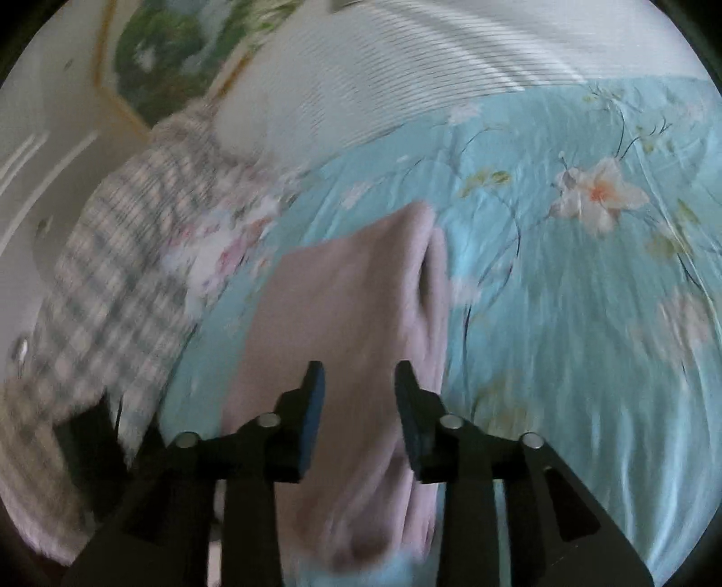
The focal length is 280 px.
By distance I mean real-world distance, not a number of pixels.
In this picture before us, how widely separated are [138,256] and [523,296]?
715 millimetres

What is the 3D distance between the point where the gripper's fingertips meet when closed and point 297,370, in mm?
95

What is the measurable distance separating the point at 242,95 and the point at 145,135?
41.85 inches

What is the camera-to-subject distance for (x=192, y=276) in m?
0.565

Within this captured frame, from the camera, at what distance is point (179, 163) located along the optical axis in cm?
57.6

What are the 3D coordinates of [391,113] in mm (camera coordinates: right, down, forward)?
(60, -335, 423)

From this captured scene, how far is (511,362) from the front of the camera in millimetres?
149

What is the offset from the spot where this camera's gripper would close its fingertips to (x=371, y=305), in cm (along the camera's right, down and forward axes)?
(0.9, -3.1, 7.2)

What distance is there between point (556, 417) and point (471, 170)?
0.273 metres

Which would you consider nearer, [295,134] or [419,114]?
[419,114]

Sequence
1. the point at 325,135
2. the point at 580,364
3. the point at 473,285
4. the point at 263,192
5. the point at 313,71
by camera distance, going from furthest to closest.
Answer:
the point at 263,192 → the point at 325,135 → the point at 313,71 → the point at 473,285 → the point at 580,364

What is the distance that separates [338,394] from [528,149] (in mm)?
314

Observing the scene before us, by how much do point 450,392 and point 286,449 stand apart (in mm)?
124

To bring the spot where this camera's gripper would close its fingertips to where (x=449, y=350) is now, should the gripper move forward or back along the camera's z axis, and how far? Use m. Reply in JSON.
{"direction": "forward", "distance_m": 0.058}

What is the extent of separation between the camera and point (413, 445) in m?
0.078

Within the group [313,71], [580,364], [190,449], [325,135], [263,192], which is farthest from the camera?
[263,192]

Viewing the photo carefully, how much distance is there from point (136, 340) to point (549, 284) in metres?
0.700

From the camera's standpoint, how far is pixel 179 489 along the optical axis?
0.159ft

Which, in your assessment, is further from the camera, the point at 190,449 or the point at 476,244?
the point at 476,244

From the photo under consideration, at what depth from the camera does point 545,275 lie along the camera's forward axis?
168 mm

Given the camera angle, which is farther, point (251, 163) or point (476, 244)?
point (251, 163)

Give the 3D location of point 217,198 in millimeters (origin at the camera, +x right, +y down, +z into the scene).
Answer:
(-393, -272, 666)

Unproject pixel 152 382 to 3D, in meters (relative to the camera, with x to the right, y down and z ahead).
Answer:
(-0.424, 0.177, 0.436)

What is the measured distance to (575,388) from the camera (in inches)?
4.22

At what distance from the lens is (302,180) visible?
62.1 cm

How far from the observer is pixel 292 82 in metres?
0.422

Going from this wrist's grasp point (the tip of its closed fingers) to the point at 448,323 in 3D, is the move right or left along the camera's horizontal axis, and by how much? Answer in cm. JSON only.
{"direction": "right", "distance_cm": 6.6}
